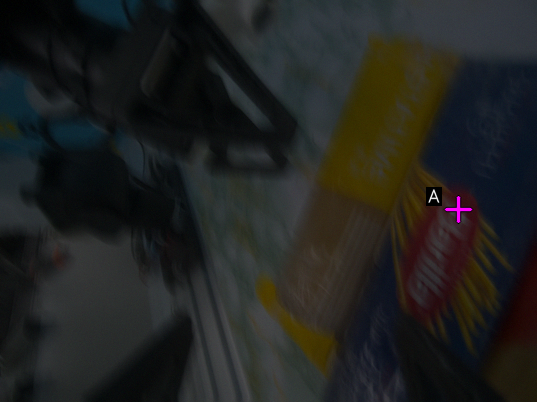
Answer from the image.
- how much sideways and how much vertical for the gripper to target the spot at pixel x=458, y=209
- right by 4.1 inches and up by 0.7 inches
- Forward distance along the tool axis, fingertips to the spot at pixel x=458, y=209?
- 2.4 inches
